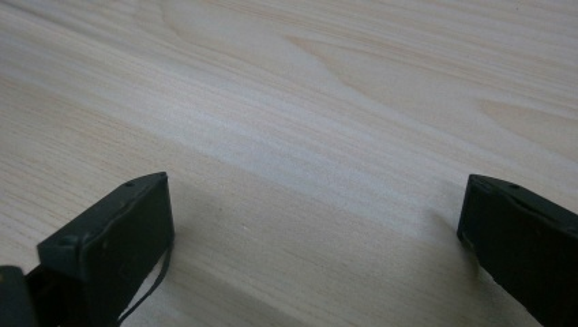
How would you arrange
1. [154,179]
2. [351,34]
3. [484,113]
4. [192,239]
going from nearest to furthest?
[154,179] → [192,239] → [484,113] → [351,34]

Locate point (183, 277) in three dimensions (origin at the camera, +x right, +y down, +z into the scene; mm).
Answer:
(-33, 35, 91)

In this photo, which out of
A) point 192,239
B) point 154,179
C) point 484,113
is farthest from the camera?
point 484,113

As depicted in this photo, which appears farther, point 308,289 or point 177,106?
point 177,106

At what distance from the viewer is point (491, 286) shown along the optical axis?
0.09 meters

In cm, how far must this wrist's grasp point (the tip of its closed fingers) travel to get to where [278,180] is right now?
1.4

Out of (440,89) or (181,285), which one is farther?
(440,89)

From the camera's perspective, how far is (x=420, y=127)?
11.7cm

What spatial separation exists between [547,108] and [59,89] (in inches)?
8.03

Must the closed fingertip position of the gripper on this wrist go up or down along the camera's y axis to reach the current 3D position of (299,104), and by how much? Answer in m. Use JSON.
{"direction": "up", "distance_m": 0.031}

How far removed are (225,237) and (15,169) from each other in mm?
83

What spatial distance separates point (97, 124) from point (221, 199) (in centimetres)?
6.1

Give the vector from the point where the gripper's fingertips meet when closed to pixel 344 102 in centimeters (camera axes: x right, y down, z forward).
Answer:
(1.4, -3.1, 0.9)

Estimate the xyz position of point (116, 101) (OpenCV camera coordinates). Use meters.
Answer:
(-0.071, -0.025, 0.122)

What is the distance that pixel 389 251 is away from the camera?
0.312 feet

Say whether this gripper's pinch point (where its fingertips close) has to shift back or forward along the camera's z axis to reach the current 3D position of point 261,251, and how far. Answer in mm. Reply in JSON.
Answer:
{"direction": "back", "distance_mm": 17}

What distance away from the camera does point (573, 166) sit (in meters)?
0.11

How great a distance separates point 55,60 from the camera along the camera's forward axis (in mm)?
132

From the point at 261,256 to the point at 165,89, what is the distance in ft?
0.27

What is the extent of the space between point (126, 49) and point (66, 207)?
7.6 centimetres

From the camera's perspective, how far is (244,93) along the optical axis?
12.4cm

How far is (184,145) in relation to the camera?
0.369 feet

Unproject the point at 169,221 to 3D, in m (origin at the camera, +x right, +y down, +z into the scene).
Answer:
(-0.034, 0.017, 0.084)

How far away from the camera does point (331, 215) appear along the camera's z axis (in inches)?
3.95

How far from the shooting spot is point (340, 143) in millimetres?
113

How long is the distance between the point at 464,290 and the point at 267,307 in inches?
2.37

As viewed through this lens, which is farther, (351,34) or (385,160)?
(351,34)
